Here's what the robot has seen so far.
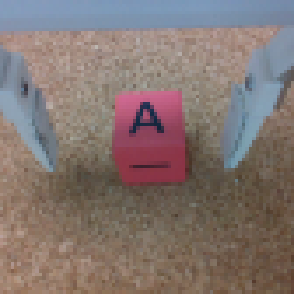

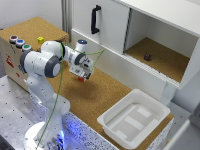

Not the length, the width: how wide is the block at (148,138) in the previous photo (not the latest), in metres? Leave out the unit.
0.032
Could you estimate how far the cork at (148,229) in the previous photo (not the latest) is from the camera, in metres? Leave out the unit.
0.180
